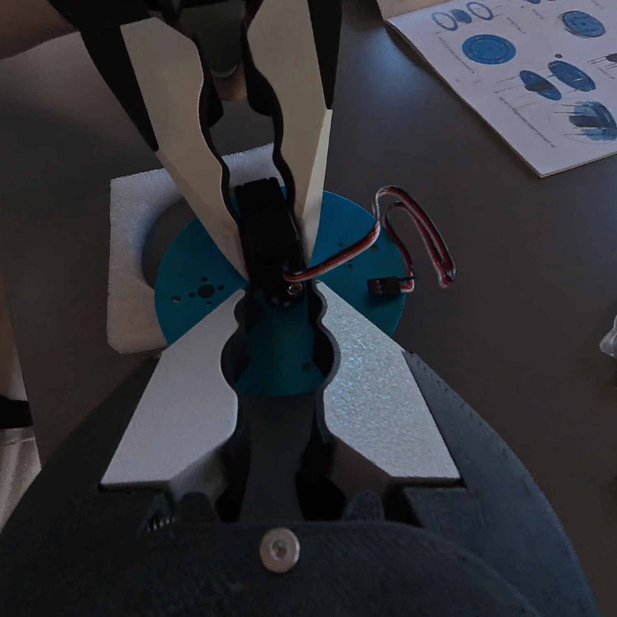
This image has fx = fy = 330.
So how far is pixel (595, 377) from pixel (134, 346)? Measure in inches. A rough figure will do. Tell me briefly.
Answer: It comes to 8 inches.
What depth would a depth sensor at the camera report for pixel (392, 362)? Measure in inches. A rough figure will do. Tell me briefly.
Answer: It's about 4 inches away.
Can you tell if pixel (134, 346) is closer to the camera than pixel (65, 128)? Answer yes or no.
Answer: Yes
